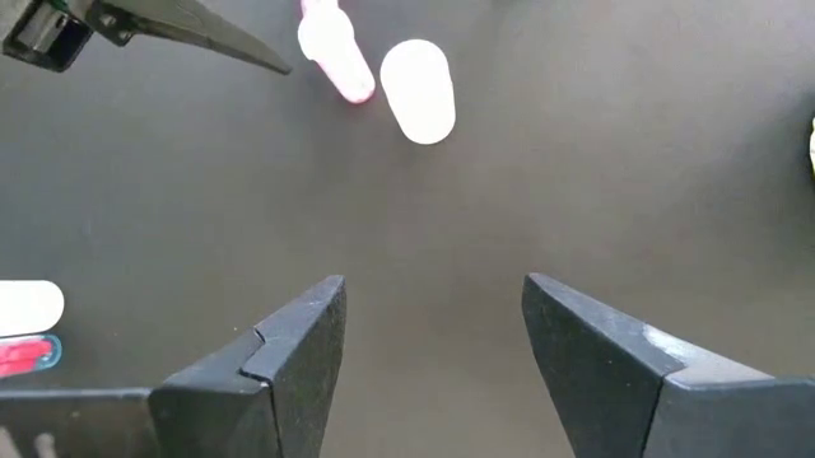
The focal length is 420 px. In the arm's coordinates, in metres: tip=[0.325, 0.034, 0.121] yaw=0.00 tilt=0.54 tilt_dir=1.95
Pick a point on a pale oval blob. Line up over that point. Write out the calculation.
Pale oval blob: pixel (32, 299)
Where the gripper would land: (475, 294)
Offset right in the picture ≈ -0.272 m
Offset up in the picture ≈ -0.005 m
Picture right, in the arm's axes = (cos(yaw), sin(yaw)) = (cos(0.00), sin(0.00)) = (1.000, 0.000)
Picture up, in the arm's axes = (-sin(yaw), cos(yaw)) = (0.000, 1.000)
Move = offset right × picture right + offset up × picture up = -0.272 × (1.000, 0.000) + (-0.005) × (0.000, 1.000) = (-0.272, -0.005) m
New position = tip + move = (0.325, 0.034) + (-0.272, -0.005) = (0.053, 0.029) m
Length of the move = √((-0.272)² + (-0.005)²) = 0.272 m
Already lined up (within 0.02 m)? 0.272 ≥ 0.02, so no
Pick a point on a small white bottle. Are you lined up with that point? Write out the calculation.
Small white bottle: pixel (326, 40)
Where the gripper would land: (475, 294)
Offset right in the picture ≈ -0.064 m
Offset up in the picture ≈ 0.121 m
Picture right, in the arm's axes = (cos(yaw), sin(yaw)) = (cos(0.00), sin(0.00)) = (1.000, 0.000)
Picture up, in the arm's axes = (-sin(yaw), cos(yaw)) = (0.000, 1.000)
Move = offset right × picture right + offset up × picture up = -0.064 × (1.000, 0.000) + 0.121 × (0.000, 1.000) = (-0.064, 0.121) m
New position = tip + move = (0.325, 0.034) + (-0.064, 0.121) = (0.261, 0.155) m
Length of the move = √((-0.064)² + 0.121²) = 0.137 m
Lined up (within 0.02 m)? 0.137 ≥ 0.02, so no
